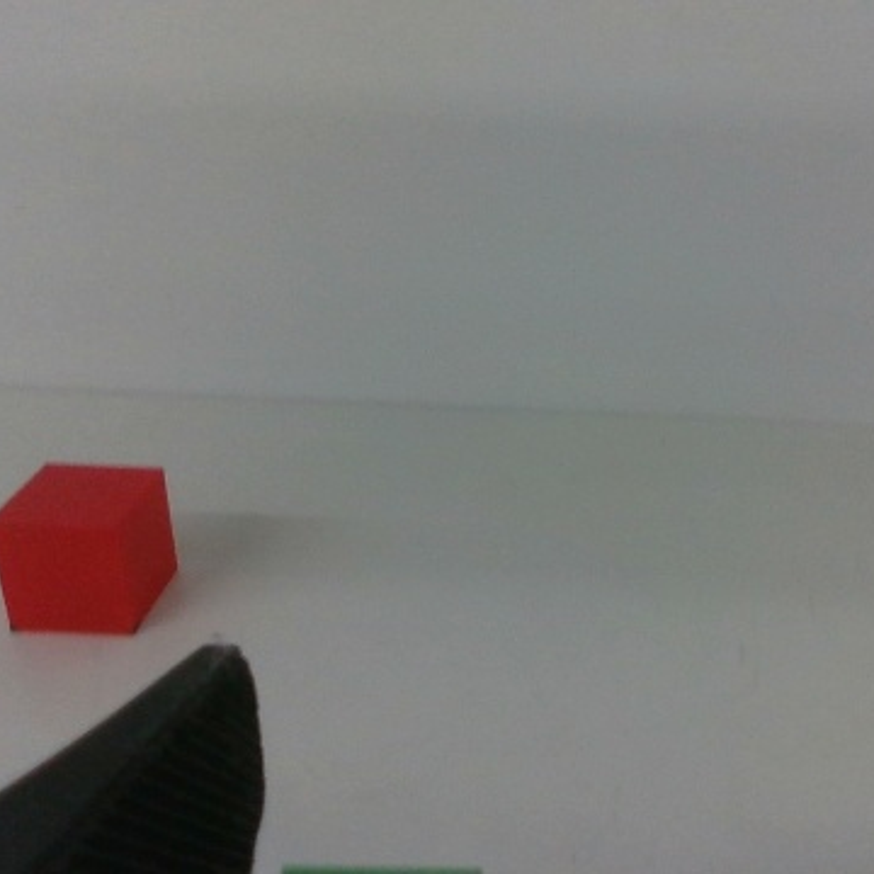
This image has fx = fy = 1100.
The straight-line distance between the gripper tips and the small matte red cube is 354 millimetres.
